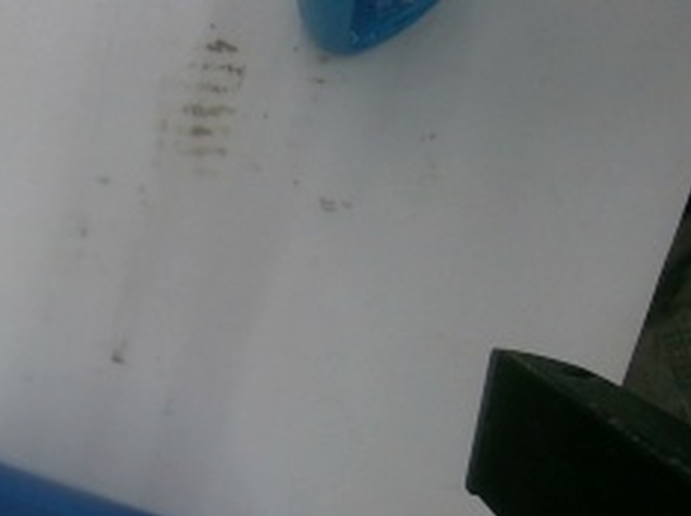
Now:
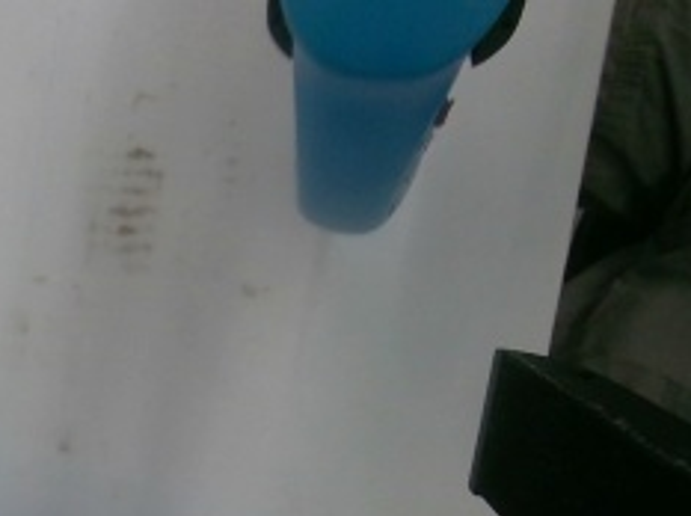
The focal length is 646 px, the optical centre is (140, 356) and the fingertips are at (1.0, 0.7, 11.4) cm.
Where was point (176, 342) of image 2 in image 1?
[244, 254]
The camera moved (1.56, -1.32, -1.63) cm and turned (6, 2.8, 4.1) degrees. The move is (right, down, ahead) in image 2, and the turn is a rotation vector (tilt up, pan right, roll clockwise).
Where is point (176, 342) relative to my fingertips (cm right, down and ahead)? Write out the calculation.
Same point in image 1: (244, 254)
Lens distortion: small
Without the rotation = (244, 254) rotated by (-6, -2.8, -4.1) degrees = (206, 317)
Parallax in x = 206 - 176 = 30 px
Pixels from centre = 206 - 140 = 66 px
Depth = (focal length * move right - pixels from centre * move ahead) / parallax = (646 * 1.56 - 66 * (-1.63)) / 30 = (1007.76 - (-107.58)) / 30 = 1115.34 / 30 = 37.2 cm
Right of the camera = (x - centre x) * depth / focal length = (176 - 140) * 37.2 / 646 = 2.1 cm
Down from the camera = (y - centre y) * depth / focal length = (342 - 356) * 37.2 / 646 = -0.8 cm
Offset = (right, down, depth) - fingertips = (2.1, -0.8, 37.2) - (1.0, 0.7, 11.4) = (1.1, -1.5, 25.8) cm
Between the fingers? no
